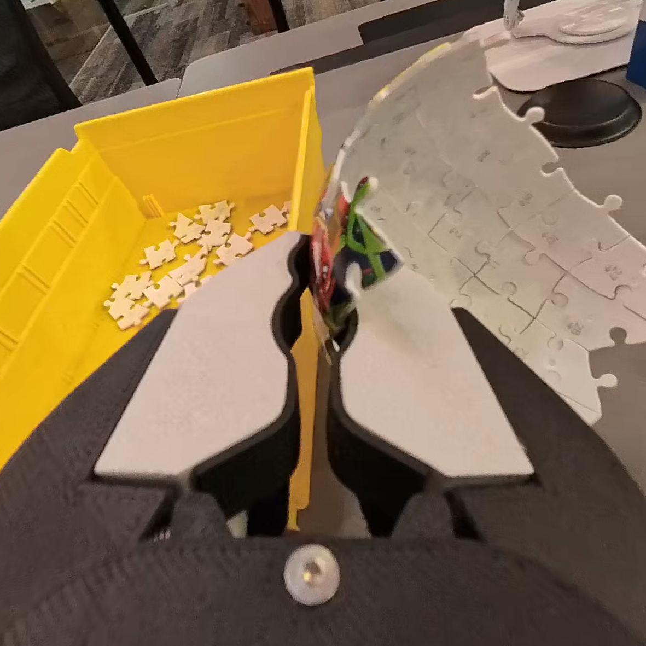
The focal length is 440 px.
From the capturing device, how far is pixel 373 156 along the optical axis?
0.473ft

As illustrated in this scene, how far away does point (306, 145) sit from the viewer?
25.0 centimetres

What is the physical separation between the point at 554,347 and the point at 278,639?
16.5cm

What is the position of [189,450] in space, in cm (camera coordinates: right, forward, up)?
(-2.0, 6.9, -1.8)

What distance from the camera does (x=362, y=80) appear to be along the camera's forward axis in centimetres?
48.2

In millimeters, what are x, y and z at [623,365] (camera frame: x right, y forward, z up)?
(158, 238, -19)

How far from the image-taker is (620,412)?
0.745 feet

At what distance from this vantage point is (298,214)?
0.221 m

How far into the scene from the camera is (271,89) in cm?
31.8

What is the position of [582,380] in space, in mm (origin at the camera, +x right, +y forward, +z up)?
(96, 169, -19)

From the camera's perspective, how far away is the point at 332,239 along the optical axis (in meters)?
0.099

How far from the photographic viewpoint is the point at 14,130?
2.225 feet

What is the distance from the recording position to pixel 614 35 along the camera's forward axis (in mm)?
394
